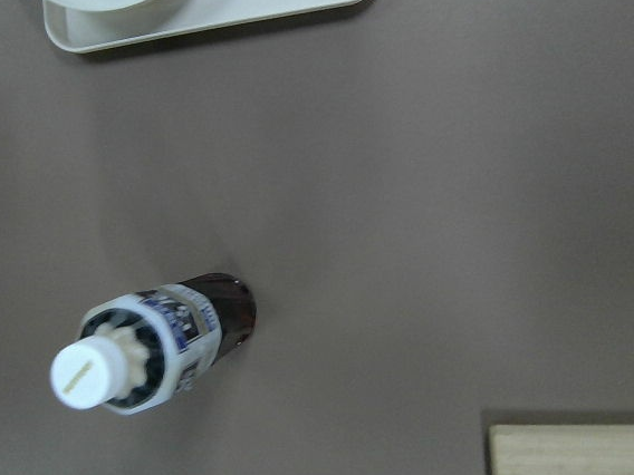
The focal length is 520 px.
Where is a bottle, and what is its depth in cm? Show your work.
Pixel: (141, 351)
Edge pixels: (133, 294), (173, 394)
Apparent size = √((173 - 133)² + (394 - 294)²) = 108 px
Real size ≈ 6.3 cm
Depth = focal length × real size / apparent size = 520 × 6.3 / 108 = 30.3 cm
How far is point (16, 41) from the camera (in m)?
0.475
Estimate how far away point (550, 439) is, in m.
0.371
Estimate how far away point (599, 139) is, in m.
0.386
